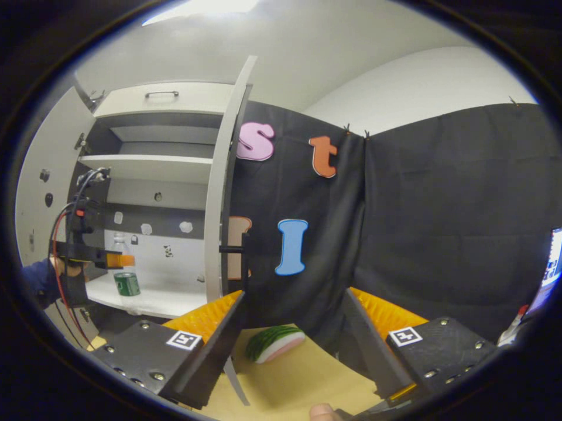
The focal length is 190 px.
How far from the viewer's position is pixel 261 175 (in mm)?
837

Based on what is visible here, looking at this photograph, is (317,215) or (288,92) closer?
(317,215)

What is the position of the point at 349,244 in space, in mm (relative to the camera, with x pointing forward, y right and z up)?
(968, 376, -210)

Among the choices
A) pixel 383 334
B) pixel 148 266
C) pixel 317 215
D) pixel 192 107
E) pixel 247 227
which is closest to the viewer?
pixel 383 334

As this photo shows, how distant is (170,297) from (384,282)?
95.2 centimetres

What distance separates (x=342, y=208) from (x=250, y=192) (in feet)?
1.611

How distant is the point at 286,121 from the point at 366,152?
551 mm

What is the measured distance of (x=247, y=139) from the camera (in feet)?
2.684

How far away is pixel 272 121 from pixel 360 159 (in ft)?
1.937

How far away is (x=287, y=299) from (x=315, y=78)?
240.6 centimetres

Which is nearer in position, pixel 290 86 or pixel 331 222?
pixel 331 222

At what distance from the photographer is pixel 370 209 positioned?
964mm

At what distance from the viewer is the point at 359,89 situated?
1411mm

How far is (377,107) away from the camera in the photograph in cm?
119.8

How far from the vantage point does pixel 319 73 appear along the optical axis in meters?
1.547

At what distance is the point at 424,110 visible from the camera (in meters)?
0.817

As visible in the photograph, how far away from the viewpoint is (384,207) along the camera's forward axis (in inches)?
35.10

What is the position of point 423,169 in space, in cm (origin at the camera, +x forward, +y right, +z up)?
(71.0, 69.2, 23.6)

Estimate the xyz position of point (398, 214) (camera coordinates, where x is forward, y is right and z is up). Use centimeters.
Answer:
(80.7, 58.2, -2.2)

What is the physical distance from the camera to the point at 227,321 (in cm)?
9.6

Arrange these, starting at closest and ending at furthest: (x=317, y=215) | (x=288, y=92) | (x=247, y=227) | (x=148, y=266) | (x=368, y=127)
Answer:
(x=148, y=266), (x=247, y=227), (x=317, y=215), (x=368, y=127), (x=288, y=92)

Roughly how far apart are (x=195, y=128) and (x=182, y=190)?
25.9 centimetres

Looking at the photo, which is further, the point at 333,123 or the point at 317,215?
the point at 333,123
